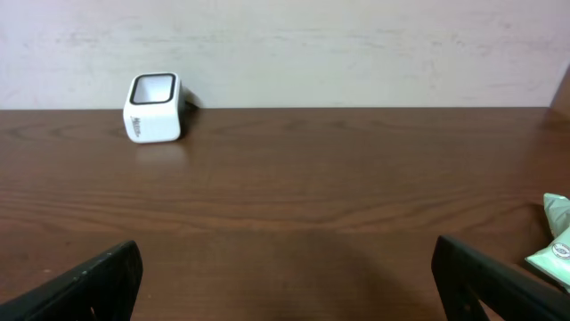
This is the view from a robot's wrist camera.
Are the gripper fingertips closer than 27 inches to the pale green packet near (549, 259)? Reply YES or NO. YES
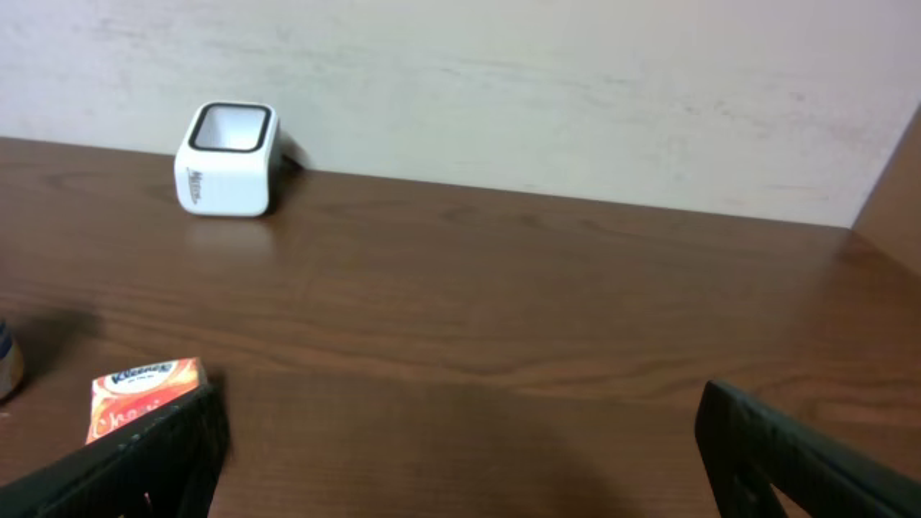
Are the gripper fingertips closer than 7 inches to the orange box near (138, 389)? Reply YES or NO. NO
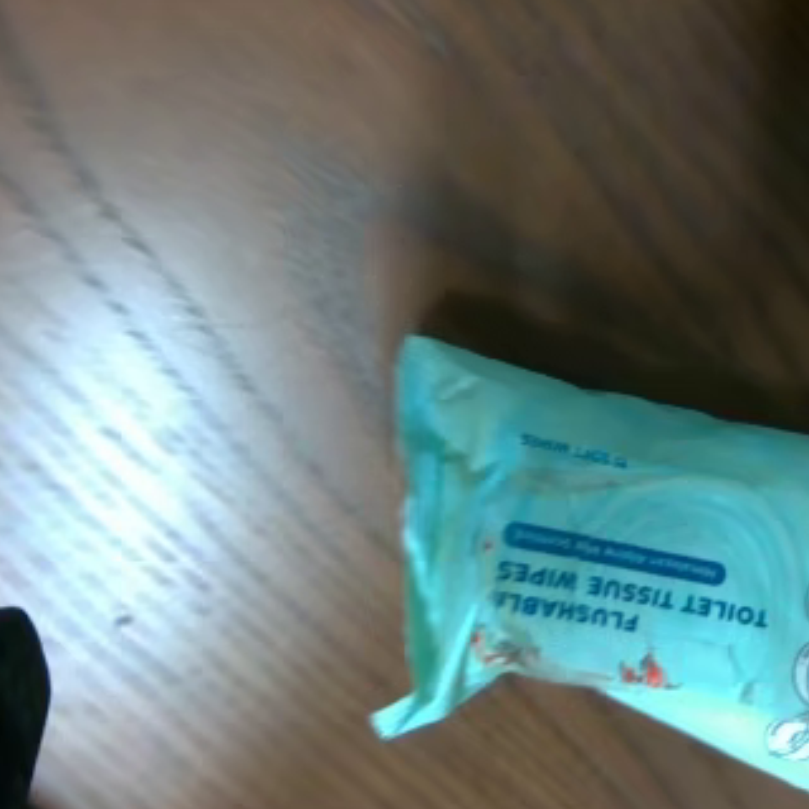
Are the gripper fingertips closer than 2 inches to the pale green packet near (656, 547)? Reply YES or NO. NO
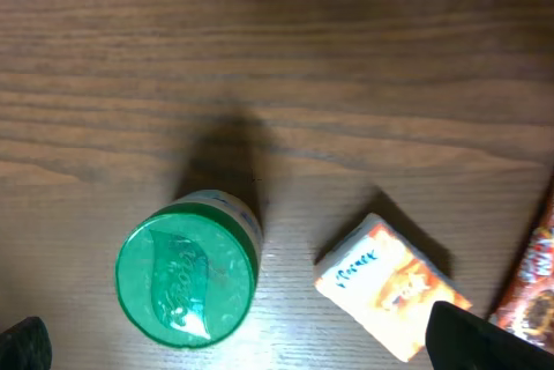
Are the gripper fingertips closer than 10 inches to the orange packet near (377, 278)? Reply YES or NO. YES
